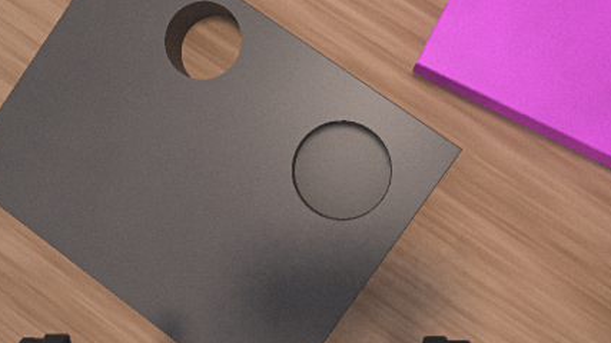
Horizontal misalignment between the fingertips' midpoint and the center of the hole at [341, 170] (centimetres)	4.3
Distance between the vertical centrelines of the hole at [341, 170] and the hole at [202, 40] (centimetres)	7.1
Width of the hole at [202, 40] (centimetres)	2.9
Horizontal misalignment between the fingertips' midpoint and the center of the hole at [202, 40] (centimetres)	9.6
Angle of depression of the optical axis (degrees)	84
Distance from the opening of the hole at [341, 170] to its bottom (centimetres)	1.0
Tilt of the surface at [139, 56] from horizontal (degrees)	0
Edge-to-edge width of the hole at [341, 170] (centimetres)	3.6
